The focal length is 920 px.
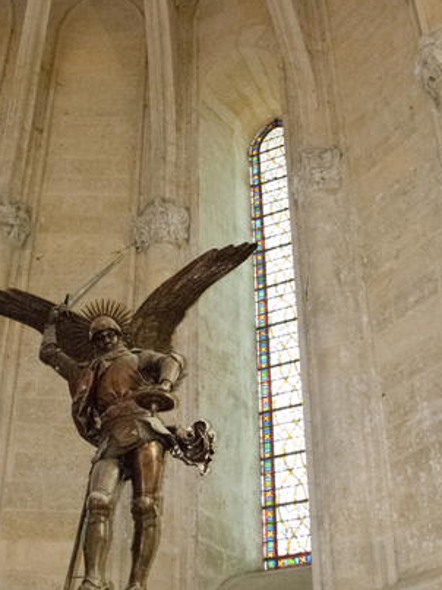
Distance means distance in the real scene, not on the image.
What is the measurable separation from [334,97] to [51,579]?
712cm

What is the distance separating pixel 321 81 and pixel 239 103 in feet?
7.50

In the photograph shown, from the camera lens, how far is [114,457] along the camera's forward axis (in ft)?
19.0

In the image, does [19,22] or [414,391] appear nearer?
[414,391]

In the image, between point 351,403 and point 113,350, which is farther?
point 351,403

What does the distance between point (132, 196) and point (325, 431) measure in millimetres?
5000

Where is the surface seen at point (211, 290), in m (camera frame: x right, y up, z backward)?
(-0.13, 0.06, -12.20)

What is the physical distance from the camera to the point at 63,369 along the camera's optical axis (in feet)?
21.1

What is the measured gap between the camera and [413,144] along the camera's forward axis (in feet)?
35.7

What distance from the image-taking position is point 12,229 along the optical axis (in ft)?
40.6

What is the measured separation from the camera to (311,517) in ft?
32.6

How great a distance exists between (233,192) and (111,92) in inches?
104

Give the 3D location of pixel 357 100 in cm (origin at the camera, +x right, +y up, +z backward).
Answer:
(179, 255, -1211)

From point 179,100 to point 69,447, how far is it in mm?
5631

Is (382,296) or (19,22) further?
(19,22)

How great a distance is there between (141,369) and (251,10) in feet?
31.7

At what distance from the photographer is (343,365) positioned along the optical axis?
1017 cm

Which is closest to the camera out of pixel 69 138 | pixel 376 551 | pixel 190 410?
pixel 376 551

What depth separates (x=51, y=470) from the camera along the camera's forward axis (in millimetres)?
10903

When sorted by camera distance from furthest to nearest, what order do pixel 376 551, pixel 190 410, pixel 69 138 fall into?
pixel 69 138 → pixel 190 410 → pixel 376 551

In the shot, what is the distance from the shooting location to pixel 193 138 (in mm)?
13537

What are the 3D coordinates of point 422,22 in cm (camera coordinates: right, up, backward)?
(240, 325, -1105)

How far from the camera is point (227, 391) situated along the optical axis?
11.7 m
